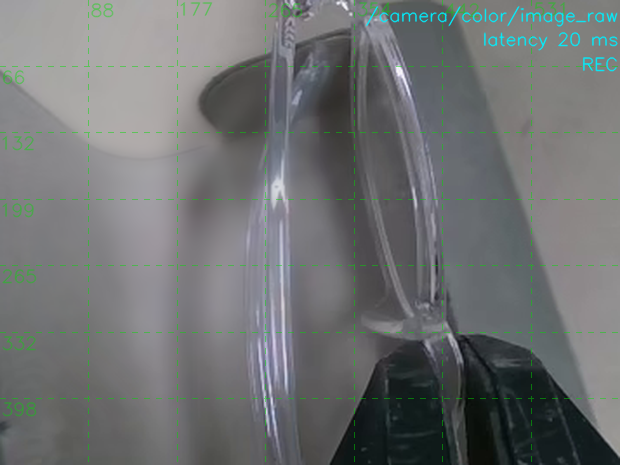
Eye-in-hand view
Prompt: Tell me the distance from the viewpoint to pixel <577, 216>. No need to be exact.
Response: 14 cm

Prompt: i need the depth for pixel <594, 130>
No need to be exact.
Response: 14 cm

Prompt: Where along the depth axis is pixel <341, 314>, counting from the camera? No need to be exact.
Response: 13 cm

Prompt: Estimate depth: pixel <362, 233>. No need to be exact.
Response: 13 cm

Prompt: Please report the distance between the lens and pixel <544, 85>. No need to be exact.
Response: 15 cm

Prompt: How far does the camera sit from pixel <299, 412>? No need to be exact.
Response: 13 cm

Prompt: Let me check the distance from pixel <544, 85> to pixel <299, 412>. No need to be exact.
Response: 9 cm

